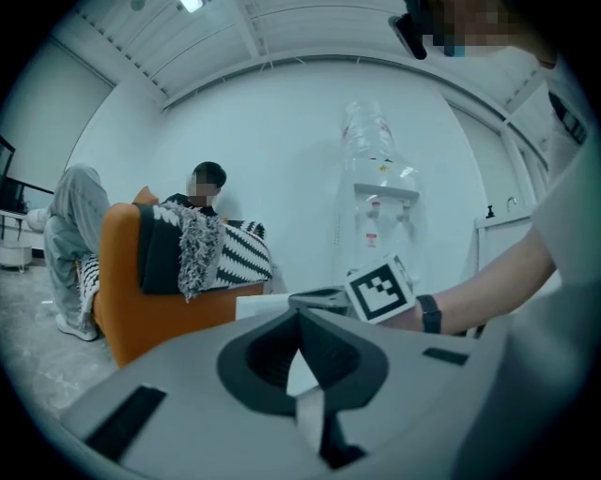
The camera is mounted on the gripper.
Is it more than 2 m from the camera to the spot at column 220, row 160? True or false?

false

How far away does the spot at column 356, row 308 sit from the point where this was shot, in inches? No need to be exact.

Around 6 in.

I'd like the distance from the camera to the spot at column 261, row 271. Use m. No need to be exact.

The depth is 0.55 m.

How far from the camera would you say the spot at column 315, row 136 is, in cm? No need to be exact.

I'd say 84 cm.

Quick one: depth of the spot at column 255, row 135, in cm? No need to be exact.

That's 91 cm.

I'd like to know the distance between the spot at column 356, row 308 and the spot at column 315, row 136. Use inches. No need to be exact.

approx 41 in

